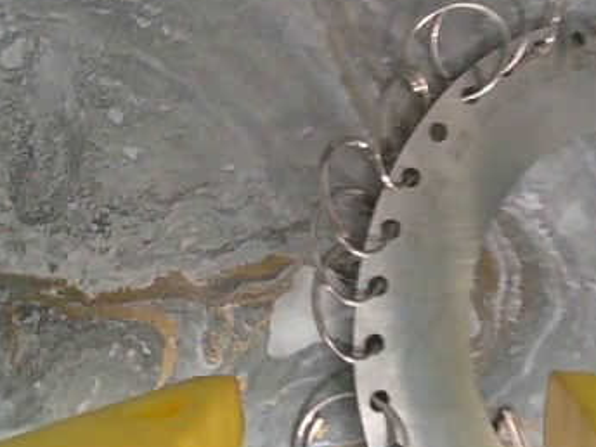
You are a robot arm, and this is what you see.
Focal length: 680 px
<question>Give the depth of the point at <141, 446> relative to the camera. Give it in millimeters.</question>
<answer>76 millimeters.</answer>
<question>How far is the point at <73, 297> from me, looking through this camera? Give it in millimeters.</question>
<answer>123 millimeters.</answer>
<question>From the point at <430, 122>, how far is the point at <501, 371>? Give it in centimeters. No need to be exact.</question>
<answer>6 centimeters.</answer>
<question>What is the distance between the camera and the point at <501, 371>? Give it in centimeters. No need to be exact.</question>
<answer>16 centimeters.</answer>
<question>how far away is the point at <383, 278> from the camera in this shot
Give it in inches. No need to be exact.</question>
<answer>6 inches.</answer>
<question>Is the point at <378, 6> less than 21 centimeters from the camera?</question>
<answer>Yes.</answer>
